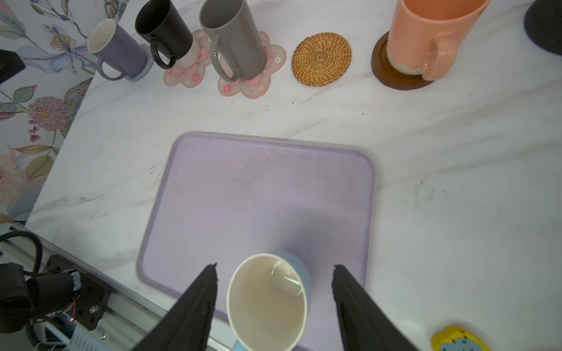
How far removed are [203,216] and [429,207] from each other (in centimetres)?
34.8

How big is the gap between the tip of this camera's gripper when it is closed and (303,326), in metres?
0.116

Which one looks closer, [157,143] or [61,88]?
[157,143]

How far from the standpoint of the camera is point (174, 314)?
0.065 meters

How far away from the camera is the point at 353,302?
74mm

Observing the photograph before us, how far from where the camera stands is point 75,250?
16.69 inches

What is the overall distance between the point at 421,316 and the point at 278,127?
31.5 centimetres

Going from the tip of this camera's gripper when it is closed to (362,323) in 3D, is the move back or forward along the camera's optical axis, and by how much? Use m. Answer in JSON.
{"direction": "back", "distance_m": 0.028}

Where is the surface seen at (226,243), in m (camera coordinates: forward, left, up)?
(0.327, 0.079, -0.117)

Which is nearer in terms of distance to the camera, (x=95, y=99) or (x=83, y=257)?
(x=83, y=257)

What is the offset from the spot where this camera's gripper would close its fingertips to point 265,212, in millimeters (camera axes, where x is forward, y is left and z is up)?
(225, 15, -17)

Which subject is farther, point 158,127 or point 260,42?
point 158,127

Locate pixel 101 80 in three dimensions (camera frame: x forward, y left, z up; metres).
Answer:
(0.560, 0.495, 0.233)

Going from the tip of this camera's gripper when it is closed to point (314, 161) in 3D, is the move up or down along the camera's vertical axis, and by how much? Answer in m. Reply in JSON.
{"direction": "up", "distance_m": 0.061}

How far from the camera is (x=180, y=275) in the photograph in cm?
33.7

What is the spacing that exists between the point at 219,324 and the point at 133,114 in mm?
470

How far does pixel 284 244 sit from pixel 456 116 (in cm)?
30.2

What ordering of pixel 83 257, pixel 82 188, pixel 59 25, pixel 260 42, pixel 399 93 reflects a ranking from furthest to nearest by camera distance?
pixel 59 25, pixel 82 188, pixel 83 257, pixel 260 42, pixel 399 93

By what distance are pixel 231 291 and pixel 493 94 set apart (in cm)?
41.6

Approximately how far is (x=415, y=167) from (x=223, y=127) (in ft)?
1.087

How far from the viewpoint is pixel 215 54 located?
1.017 feet

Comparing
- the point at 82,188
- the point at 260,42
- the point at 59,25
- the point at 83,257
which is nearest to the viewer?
the point at 260,42

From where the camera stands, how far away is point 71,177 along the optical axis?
1.604 feet

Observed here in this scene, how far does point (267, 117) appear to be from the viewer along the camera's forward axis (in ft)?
1.212

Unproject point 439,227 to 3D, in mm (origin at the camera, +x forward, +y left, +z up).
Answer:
(252, -212, -71)

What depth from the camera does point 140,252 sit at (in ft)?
1.199

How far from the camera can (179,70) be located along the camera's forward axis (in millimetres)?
472
